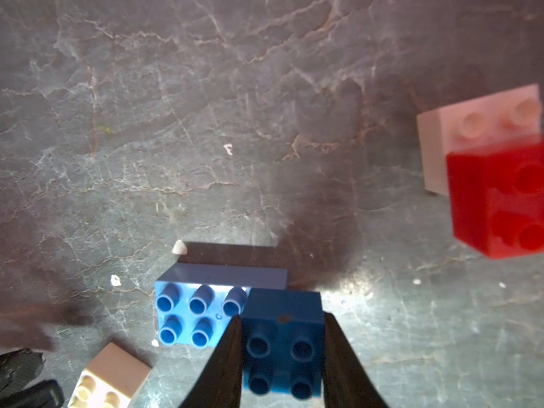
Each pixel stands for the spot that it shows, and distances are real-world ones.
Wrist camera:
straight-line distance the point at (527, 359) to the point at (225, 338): 15.2 cm.
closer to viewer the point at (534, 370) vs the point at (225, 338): The point at (225, 338).
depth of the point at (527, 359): 11.4 cm.
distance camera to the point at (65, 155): 13.0 cm.
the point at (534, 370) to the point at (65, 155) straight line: 27.0 cm.
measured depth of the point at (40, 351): 16.2 cm.
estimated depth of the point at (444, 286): 11.3 cm.
